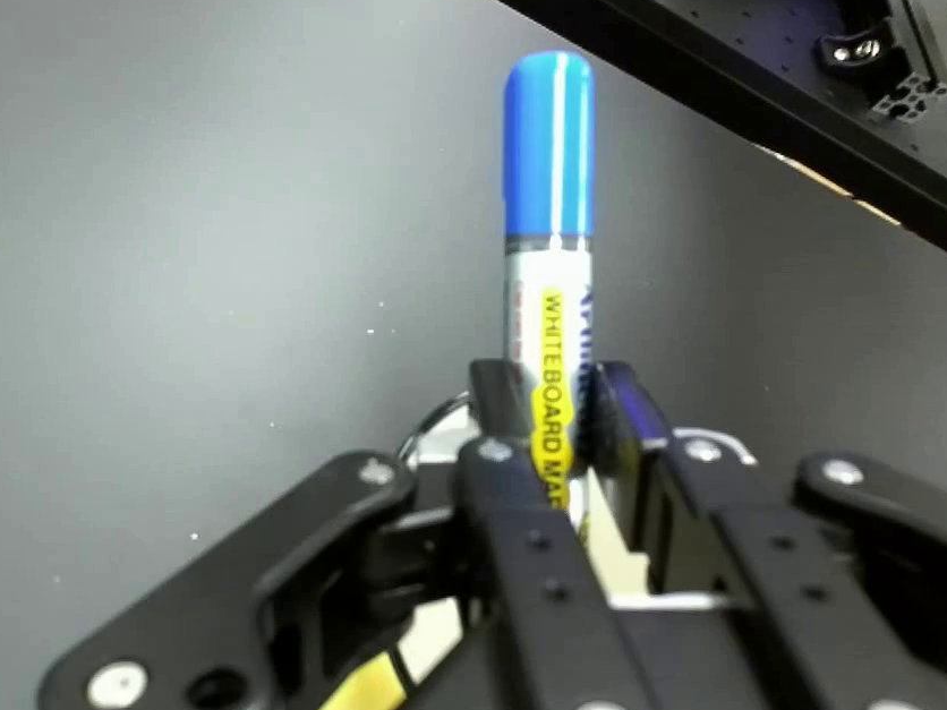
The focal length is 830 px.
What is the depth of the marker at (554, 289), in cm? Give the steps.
Actual size ≈ 1.8 cm
Opposite edges: (505, 289), (590, 289)
Size in the image = 590 - 505 = 85 px
Distance = focal length · actual size / size in the image = 830 · 1.8 / 85 = 17.6 cm
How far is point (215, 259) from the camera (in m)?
0.295
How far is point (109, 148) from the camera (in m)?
0.303
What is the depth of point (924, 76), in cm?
46.1
